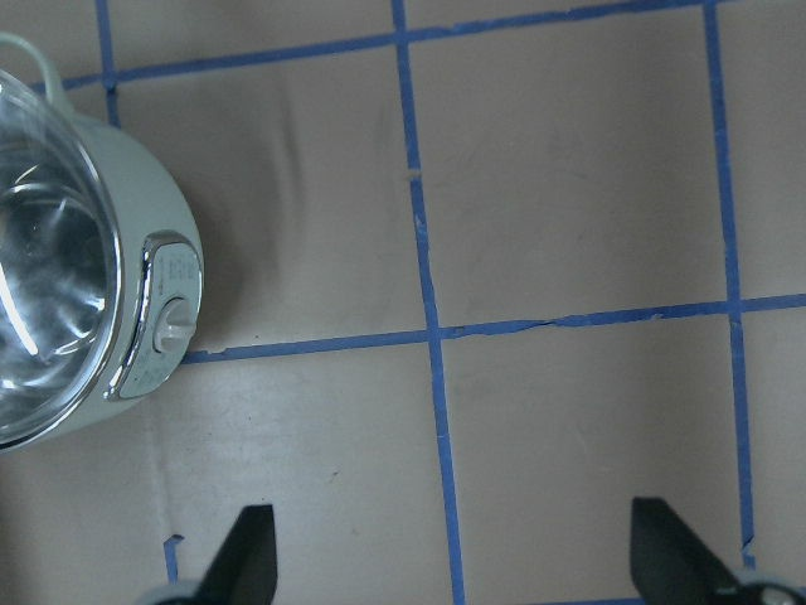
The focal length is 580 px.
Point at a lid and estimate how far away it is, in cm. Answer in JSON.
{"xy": [59, 248], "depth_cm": 44.5}
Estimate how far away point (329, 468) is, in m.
0.485
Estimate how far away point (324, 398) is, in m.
0.481
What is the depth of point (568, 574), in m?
0.478
